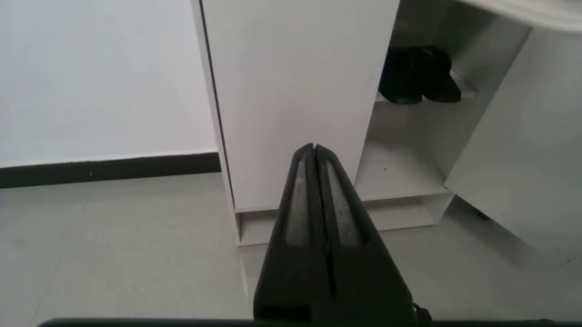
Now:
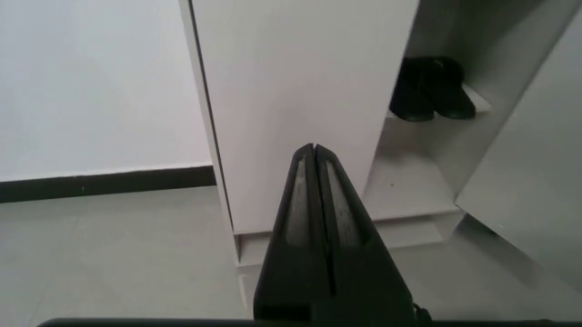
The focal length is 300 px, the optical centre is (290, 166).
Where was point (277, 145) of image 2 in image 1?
[276, 122]
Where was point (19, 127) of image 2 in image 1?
[32, 114]
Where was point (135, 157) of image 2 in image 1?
[140, 144]
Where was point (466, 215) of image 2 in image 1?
[455, 197]
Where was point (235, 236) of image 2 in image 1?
[237, 215]
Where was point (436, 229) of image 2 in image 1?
[427, 211]
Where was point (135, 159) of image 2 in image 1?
[141, 146]
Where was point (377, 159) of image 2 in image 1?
[368, 144]
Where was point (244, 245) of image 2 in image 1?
[245, 225]
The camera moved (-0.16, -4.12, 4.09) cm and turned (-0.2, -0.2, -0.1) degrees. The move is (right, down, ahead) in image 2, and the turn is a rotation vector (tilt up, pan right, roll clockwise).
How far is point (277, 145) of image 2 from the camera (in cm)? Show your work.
Match in image 1: (276, 122)
Lens distortion: small
With the camera's turn undone = (276, 122) rotated by (0.2, 0.2, 0.1) degrees = (277, 121)
Parallax in y = 121 - 145 = -24 px
Pixels from centre = 121 - 166 = -45 px
Depth = (focal length * move down - pixels from centre * move ahead) / parallax = (300 * (-4.12) - (-45) * 4.09) / (-24) = (-1236 - (-184.05)) / (-24) = -1051.95 / (-24) = 43.8 cm
